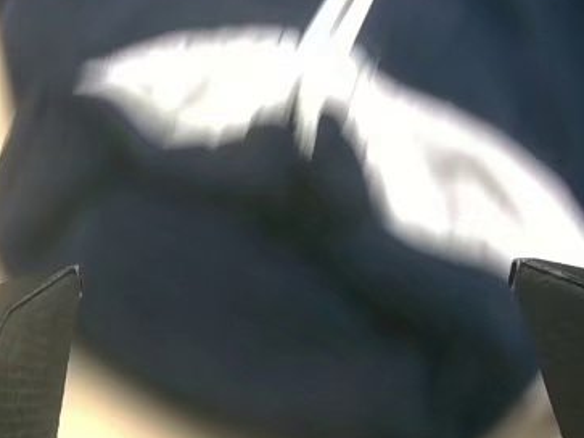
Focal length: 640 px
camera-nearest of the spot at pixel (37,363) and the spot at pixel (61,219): the spot at pixel (37,363)
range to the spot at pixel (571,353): 89 millimetres
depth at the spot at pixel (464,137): 173 millimetres
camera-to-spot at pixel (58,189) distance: 162 millimetres
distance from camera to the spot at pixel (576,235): 171 millimetres
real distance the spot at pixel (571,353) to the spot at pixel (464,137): 93 millimetres
